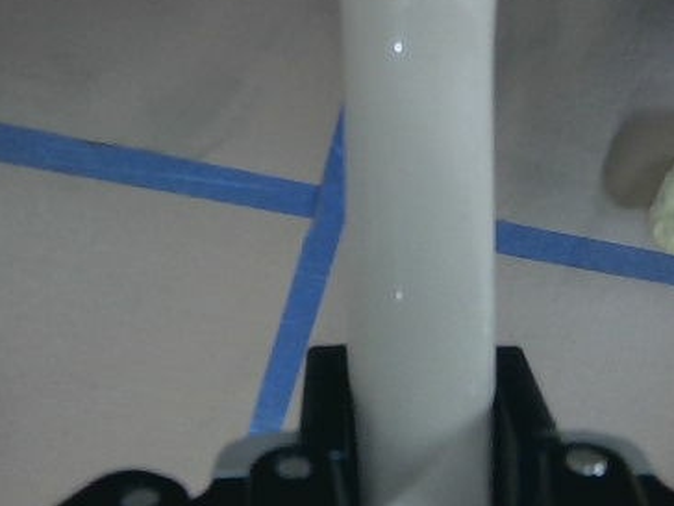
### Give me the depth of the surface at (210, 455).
~26.3 centimetres.

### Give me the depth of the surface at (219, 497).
~11.0 centimetres.

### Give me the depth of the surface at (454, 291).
~13.9 centimetres.

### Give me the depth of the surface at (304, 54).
~22.0 centimetres.

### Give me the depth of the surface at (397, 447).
~14.1 centimetres.

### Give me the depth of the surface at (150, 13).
~20.9 centimetres.

